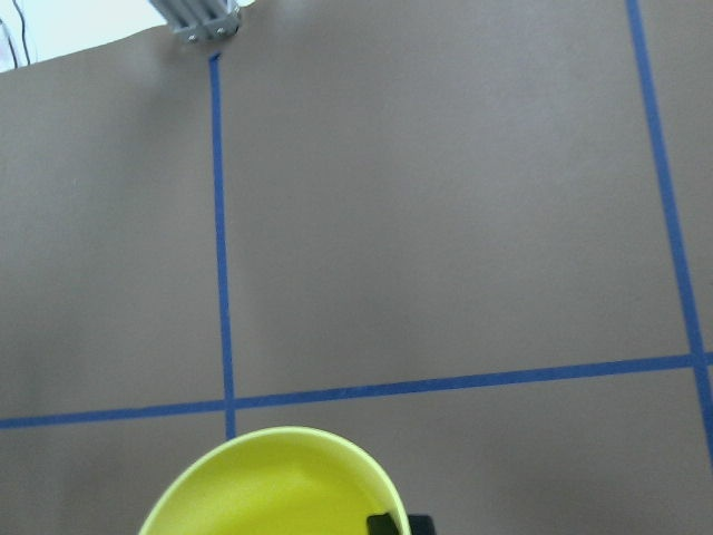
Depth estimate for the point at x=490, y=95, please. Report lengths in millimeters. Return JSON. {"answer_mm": 469}
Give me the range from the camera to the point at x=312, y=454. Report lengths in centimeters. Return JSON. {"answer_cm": 18.4}
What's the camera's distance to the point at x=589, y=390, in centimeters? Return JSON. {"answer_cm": 41.0}
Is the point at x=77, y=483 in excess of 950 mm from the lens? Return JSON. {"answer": false}
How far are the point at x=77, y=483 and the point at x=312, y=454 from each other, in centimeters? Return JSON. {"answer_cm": 43.0}
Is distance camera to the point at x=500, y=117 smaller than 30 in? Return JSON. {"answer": true}
